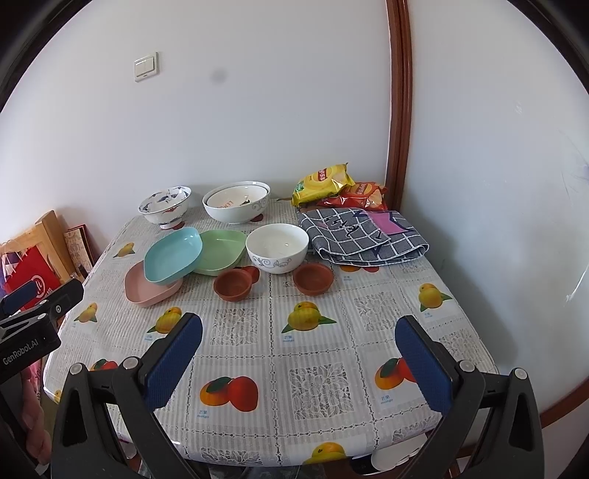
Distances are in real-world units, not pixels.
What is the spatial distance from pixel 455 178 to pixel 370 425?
571 millimetres

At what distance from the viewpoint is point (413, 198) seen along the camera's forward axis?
0.68 meters

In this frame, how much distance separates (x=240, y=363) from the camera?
0.29 meters

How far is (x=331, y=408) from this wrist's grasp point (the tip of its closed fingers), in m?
0.20

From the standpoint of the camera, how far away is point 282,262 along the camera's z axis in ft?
1.31

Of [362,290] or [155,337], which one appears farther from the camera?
[362,290]

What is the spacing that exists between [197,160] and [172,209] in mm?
201

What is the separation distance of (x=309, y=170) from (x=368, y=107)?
302 mm

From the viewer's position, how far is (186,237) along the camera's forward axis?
466 mm

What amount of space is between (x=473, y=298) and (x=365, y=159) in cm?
55.9

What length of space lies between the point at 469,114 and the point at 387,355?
0.55m

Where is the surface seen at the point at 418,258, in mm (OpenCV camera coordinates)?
(273, 17, 472)

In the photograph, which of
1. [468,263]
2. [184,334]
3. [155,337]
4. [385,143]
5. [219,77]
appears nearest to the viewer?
[184,334]

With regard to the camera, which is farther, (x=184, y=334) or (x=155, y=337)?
(x=155, y=337)

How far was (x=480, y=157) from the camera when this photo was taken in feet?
1.18

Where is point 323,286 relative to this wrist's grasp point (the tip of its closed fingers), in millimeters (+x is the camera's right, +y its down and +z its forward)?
(41, 26, 264)

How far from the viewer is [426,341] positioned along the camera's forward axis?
8.1 centimetres

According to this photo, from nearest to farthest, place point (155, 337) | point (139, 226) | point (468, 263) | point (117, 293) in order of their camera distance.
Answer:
point (155, 337) < point (117, 293) < point (468, 263) < point (139, 226)

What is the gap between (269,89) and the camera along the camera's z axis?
1.808 ft

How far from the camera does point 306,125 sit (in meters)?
0.63

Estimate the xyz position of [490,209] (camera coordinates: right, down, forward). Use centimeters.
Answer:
(42.4, -9.3, 36.4)

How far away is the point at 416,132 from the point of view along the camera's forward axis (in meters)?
0.58

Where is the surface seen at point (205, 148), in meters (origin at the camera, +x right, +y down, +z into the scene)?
(-0.299, -0.325, 0.624)

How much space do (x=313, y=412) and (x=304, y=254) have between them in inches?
10.73

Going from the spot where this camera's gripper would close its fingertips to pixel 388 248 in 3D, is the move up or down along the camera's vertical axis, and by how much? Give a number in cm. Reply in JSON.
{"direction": "up", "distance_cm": 4.1}

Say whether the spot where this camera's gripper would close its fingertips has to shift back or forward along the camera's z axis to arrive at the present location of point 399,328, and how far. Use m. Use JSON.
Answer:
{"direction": "back", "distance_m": 0.026}

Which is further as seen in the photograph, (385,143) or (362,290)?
(385,143)
